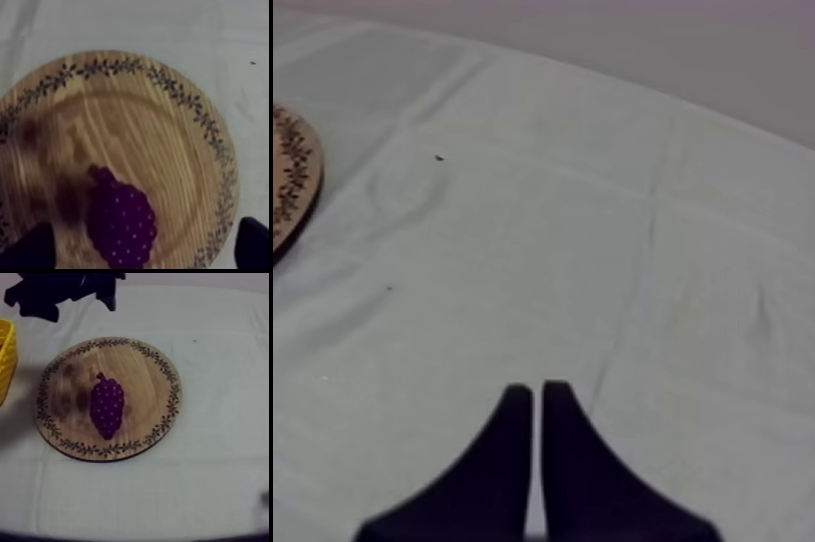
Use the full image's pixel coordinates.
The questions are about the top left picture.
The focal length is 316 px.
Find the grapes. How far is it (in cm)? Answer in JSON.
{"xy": [123, 232], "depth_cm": 36.1}
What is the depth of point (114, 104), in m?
0.419
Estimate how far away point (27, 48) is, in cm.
40.3
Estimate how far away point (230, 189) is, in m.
0.420
